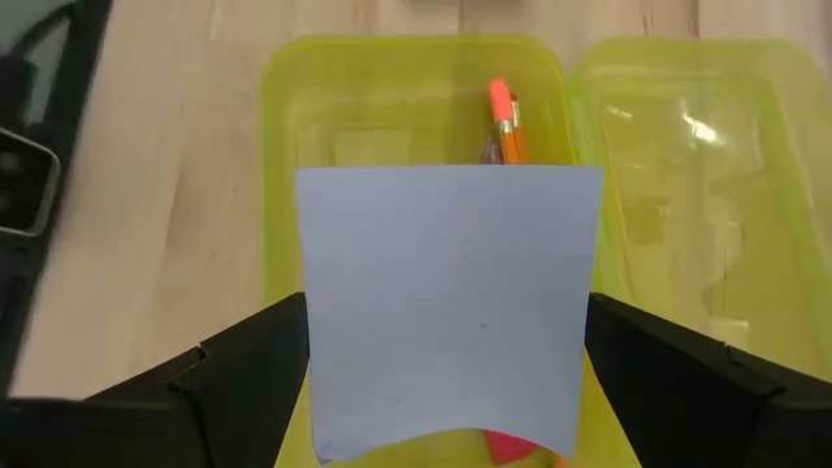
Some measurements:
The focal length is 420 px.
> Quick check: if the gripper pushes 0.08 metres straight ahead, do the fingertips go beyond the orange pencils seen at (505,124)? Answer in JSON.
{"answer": false}
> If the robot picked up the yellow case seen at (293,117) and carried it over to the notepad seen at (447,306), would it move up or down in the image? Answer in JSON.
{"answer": "down"}
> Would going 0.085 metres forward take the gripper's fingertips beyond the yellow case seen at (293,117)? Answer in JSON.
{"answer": false}
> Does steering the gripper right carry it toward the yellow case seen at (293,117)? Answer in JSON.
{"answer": false}
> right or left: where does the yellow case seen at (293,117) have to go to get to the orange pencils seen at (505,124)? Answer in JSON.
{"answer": "right"}
